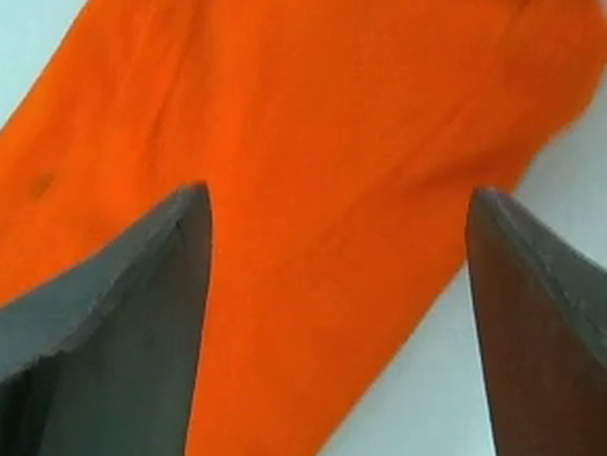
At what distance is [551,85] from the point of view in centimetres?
35.1

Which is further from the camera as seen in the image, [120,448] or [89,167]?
[89,167]

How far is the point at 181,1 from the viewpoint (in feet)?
1.233

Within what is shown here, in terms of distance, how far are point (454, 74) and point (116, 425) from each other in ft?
0.922

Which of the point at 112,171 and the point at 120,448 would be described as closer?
the point at 120,448

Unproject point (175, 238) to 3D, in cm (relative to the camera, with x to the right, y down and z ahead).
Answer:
(-1.8, 0.1, 12.0)

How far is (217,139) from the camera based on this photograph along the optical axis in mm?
366

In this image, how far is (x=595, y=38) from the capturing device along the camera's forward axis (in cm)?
35.0

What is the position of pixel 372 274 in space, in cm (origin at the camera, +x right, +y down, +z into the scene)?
(3.1, 1.9, 35.8)

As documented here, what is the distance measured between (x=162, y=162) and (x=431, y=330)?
0.139m

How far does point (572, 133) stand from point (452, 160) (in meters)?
0.065

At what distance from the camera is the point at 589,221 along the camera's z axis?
36.5cm

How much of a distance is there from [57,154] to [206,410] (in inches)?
5.25

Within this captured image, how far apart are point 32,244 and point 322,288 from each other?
0.437ft

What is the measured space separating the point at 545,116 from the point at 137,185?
0.180 metres

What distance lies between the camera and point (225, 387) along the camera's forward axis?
1.189 ft

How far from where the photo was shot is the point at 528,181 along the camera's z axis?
37.2cm

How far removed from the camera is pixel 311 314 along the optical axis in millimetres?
359

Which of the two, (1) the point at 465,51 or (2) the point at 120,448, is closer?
(2) the point at 120,448

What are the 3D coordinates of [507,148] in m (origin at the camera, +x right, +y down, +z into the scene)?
(0.088, -0.035, 0.356)

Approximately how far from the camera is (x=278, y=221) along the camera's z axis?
358 millimetres
